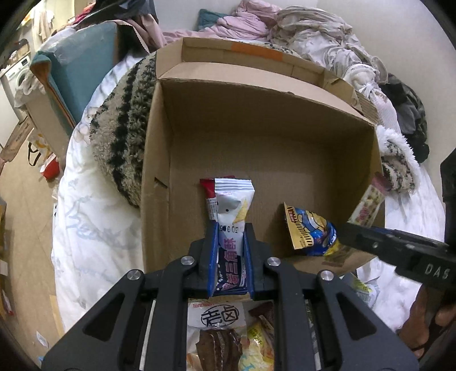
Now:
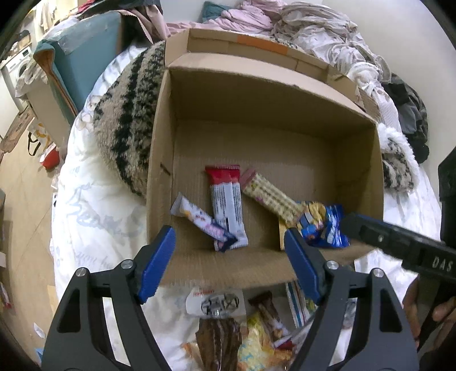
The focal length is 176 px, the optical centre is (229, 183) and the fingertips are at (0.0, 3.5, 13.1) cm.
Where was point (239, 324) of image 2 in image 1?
[239, 335]
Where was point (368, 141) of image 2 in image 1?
[367, 144]
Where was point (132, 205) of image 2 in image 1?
[130, 218]
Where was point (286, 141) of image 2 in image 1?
[284, 148]
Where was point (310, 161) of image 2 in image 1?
[309, 168]
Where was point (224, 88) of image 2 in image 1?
[217, 98]
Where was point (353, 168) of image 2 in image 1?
[352, 173]
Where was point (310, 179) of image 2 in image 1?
[309, 186]
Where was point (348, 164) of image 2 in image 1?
[348, 169]
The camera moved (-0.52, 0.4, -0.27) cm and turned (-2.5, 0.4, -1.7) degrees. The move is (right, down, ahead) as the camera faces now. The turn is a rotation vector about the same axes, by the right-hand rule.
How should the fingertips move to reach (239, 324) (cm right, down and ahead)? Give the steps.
Match in image 1: (239, 335)
Lens distortion: too large to triangulate
Estimated depth ≈ 14.5 cm
Right of the camera ≈ 1.1 cm
Down from the camera ≈ 15.4 cm
Offset = (right, down, depth) − fingertips = (1.1, 15.4, 14.5) − (0.0, 3.5, 13.1) = (1.1, 11.9, 1.4) cm
Would closing now pinch that exact spot? no
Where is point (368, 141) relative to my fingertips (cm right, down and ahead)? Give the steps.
Match in image 1: (367, 144)
Lens distortion: too large to triangulate
Estimated depth ≈ 19.5 cm
Right of the camera ≈ 20.9 cm
Down from the camera ≈ -6.2 cm
Offset = (right, down, depth) − fingertips = (20.9, -6.2, 19.5) − (0.0, 3.5, 13.1) = (20.9, -9.7, 6.4) cm
Would closing now pinch that exact spot? no
